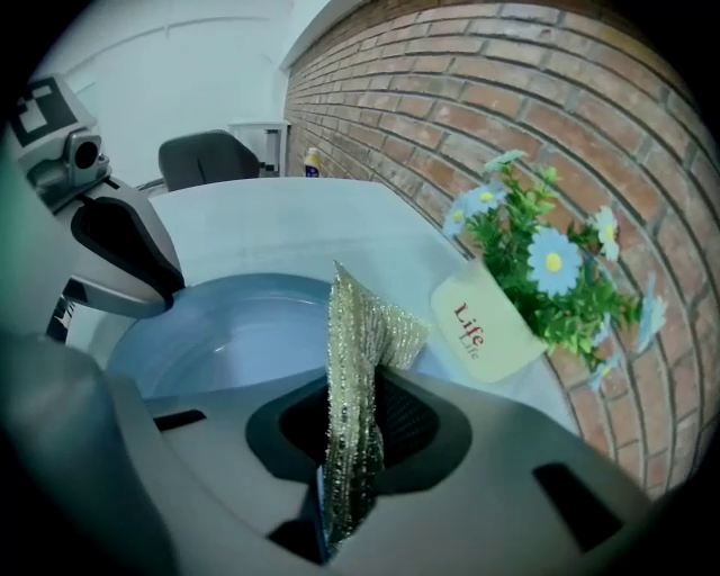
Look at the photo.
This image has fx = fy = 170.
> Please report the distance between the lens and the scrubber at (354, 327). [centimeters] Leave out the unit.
9.6
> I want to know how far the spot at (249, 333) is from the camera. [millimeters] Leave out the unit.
112
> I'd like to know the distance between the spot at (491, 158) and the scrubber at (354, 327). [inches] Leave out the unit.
13.2
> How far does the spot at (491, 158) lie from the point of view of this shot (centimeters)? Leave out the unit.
19.9
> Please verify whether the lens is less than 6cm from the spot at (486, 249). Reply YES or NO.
NO.
